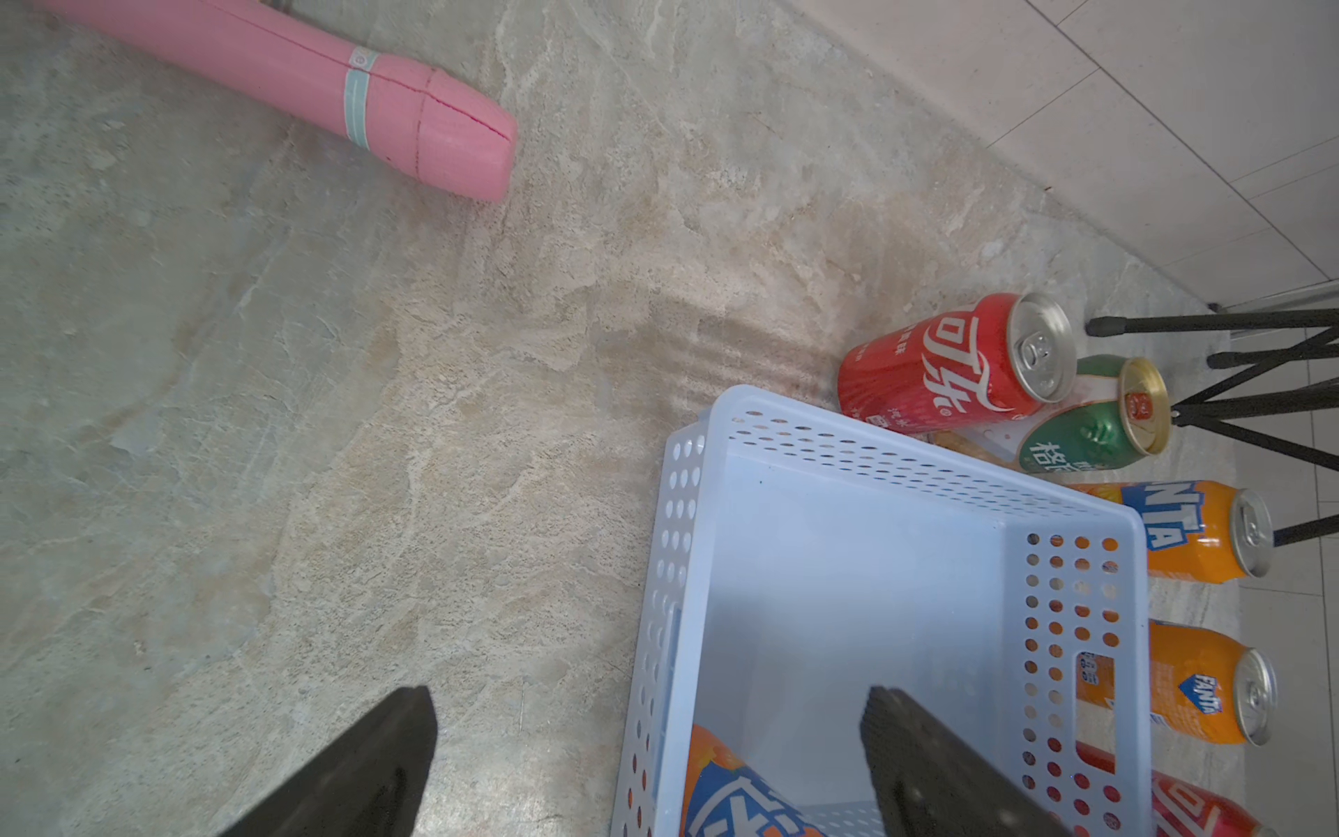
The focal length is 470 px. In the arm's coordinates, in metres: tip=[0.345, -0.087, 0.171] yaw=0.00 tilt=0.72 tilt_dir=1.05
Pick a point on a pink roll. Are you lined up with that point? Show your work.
Pink roll: pixel (383, 100)
Spot straight below the gripper: (528, 588)
Gap right in the picture ≈ -0.073 m
Gap up in the picture ≈ 0.197 m
Picture right, in the arm's axes = (cos(yaw), sin(yaw)) = (cos(0.00), sin(0.00)) = (1.000, 0.000)
Picture up, in the arm's axes = (-sin(yaw), cos(yaw)) = (0.000, 1.000)
Move = gap right × picture right + gap up × picture up = -0.073 × (1.000, 0.000) + 0.197 × (0.000, 1.000) = (-0.073, 0.197) m
Target = tip + move = (0.345, -0.087) + (-0.073, 0.197) = (0.272, 0.110) m
Distance to move = √((-0.073)² + 0.197²) = 0.210 m
Lined up (within 0.02 m)? 0.210 ≥ 0.02, so no
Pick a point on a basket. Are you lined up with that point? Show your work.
Basket: pixel (858, 559)
Spot straight below the gripper: (528, 588)
Gap right in the picture ≈ 0.215 m
Gap up in the picture ≈ 0.006 m
Picture right, in the arm's axes = (cos(yaw), sin(yaw)) = (cos(0.00), sin(0.00)) = (1.000, 0.000)
Picture up, in the arm's axes = (-sin(yaw), cos(yaw)) = (0.000, 1.000)
Move = gap right × picture right + gap up × picture up = 0.215 × (1.000, 0.000) + 0.006 × (0.000, 1.000) = (0.215, 0.006) m
Target = tip + move = (0.345, -0.087) + (0.215, 0.006) = (0.560, -0.081) m
Distance to move = √(0.215² + 0.006²) = 0.215 m
Lined up (within 0.02 m)? 0.215 ≥ 0.02, so no
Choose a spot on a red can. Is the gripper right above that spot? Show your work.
Red can: pixel (973, 367)
Spot straight below the gripper: (528, 588)
Gap right in the picture ≈ 0.199 m
Gap up in the picture ≈ 0.103 m
Picture right, in the arm's axes = (cos(yaw), sin(yaw)) = (cos(0.00), sin(0.00)) = (1.000, 0.000)
Picture up, in the arm's axes = (-sin(yaw), cos(yaw)) = (0.000, 1.000)
Move = gap right × picture right + gap up × picture up = 0.199 × (1.000, 0.000) + 0.103 × (0.000, 1.000) = (0.199, 0.103) m
Target = tip + move = (0.345, -0.087) + (0.199, 0.103) = (0.544, 0.016) m
Distance to move = √(0.199² + 0.103²) = 0.224 m
Lined up (within 0.02 m)? 0.224 ≥ 0.02, so no
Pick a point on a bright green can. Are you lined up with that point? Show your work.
Bright green can: pixel (1109, 425)
Spot straight below the gripper: (528, 588)
Gap right in the picture ≈ 0.291 m
Gap up in the picture ≈ 0.080 m
Picture right, in the arm's axes = (cos(yaw), sin(yaw)) = (cos(0.00), sin(0.00)) = (1.000, 0.000)
Picture up, in the arm's axes = (-sin(yaw), cos(yaw)) = (0.000, 1.000)
Move = gap right × picture right + gap up × picture up = 0.291 × (1.000, 0.000) + 0.080 × (0.000, 1.000) = (0.291, 0.080) m
Target = tip + move = (0.345, -0.087) + (0.291, 0.080) = (0.636, -0.007) m
Distance to move = √(0.291² + 0.080²) = 0.302 m
Lined up (within 0.02 m)? 0.302 ≥ 0.02, so no
